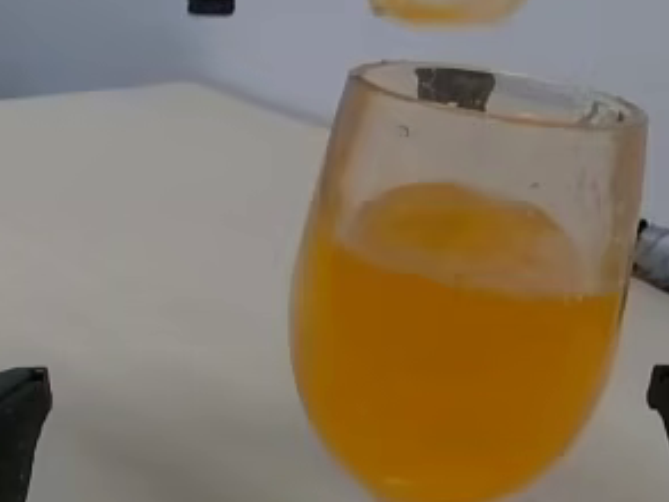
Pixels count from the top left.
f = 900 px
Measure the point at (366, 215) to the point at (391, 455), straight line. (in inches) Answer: 2.2
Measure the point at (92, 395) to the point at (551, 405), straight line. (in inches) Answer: 9.1
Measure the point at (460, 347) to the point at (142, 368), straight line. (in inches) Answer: 9.6
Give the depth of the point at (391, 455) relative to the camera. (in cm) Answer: 20.0
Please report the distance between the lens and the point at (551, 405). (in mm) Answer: 193
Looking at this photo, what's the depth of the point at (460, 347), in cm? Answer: 18.1
